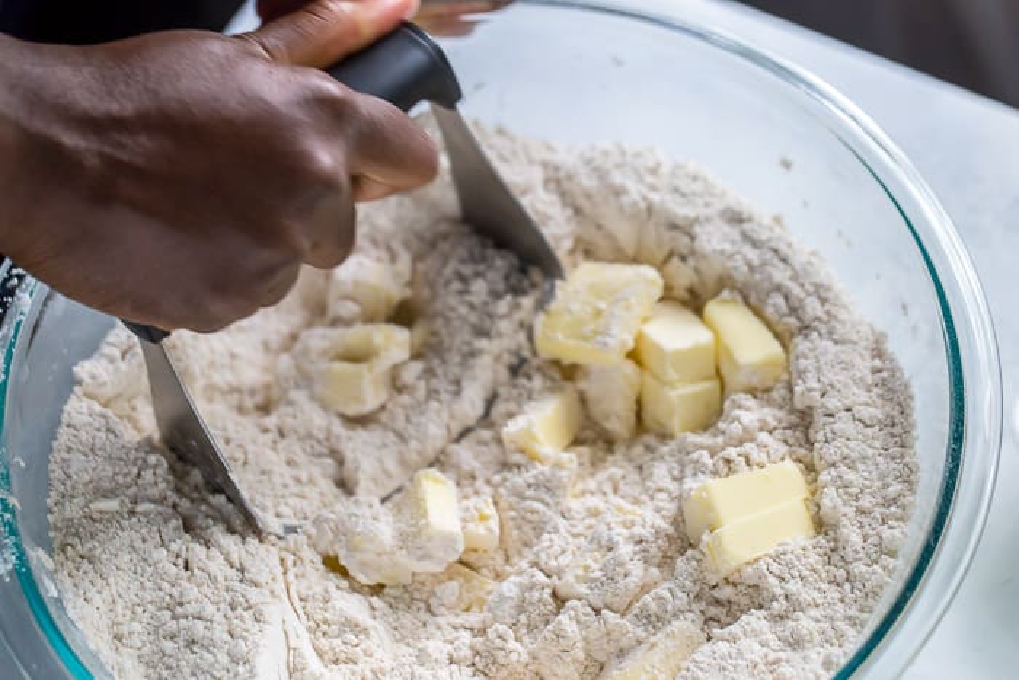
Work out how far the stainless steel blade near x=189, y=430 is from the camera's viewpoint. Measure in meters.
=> About 0.414 m.
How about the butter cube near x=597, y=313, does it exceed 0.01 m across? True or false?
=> True.
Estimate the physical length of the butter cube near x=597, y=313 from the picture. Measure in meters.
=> 0.037 m end to end.
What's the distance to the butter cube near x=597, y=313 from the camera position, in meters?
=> Roughly 0.443 m from the viewpoint.
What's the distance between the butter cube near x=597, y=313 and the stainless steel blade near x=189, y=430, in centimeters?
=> 10.8 cm or so.
